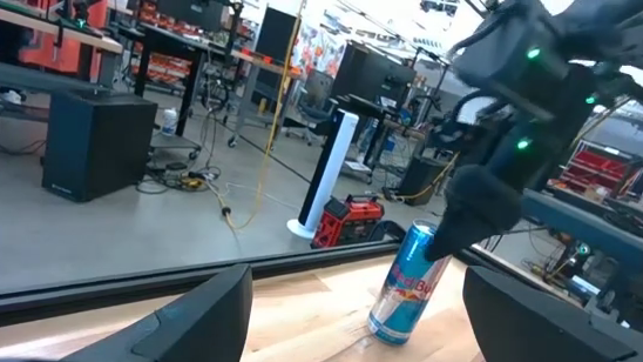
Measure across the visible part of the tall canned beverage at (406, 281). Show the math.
Actual size ≈ 4.8 cm
Endpoints: (389, 273), (431, 293)
Size in pixels = √((431 − 389)² + (293 − 273)²) = 47 px
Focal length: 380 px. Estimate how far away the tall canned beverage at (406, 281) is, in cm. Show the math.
Distance from the camera = focal length × actual size ÷ size in pixels = 380 × 4.8 ÷ 47 = 38.8 cm
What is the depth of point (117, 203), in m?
2.182
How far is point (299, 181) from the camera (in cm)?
384.7
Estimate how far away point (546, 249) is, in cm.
411.2
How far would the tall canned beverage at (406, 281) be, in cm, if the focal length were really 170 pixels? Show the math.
Distance from the camera = focal length × actual size ÷ size in pixels = 170 × 4.8 ÷ 47 = 17.4 cm
